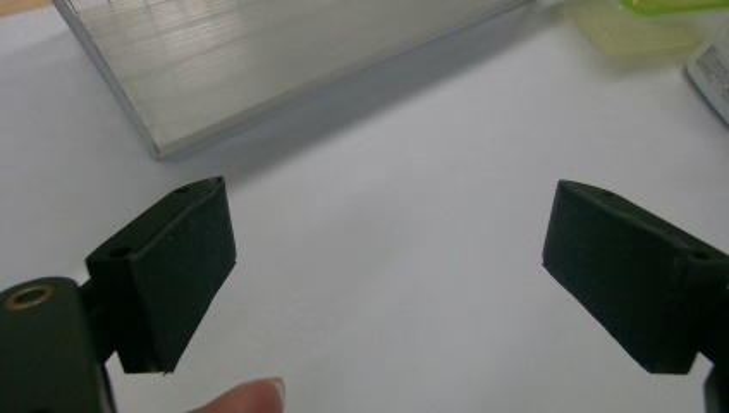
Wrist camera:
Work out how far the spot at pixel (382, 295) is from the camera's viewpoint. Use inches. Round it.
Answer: 8 in
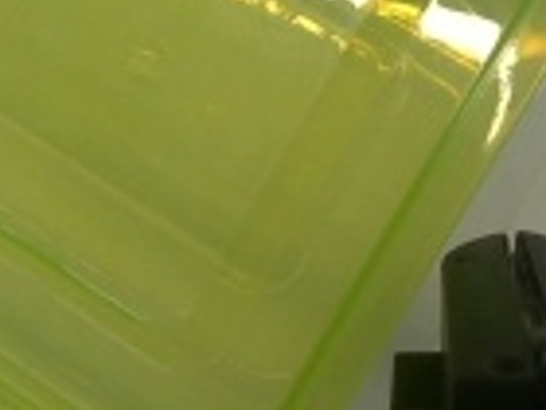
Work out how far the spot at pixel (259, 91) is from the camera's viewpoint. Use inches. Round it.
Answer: 6 in
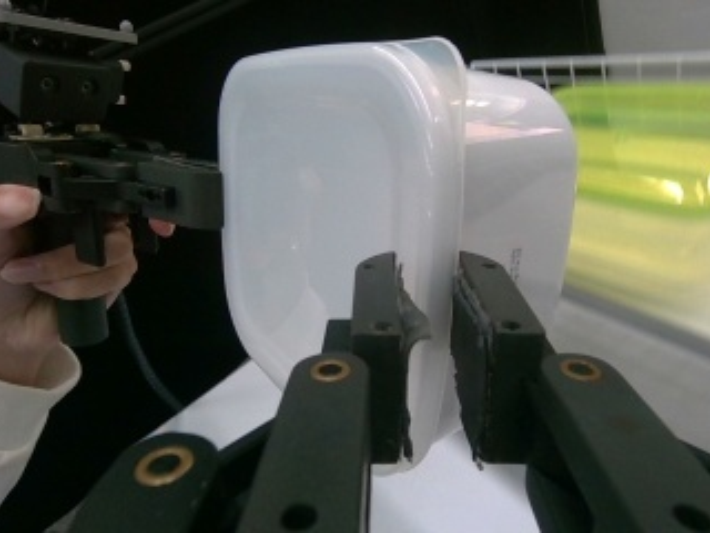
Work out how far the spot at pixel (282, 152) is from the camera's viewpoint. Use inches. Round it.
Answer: 6 in
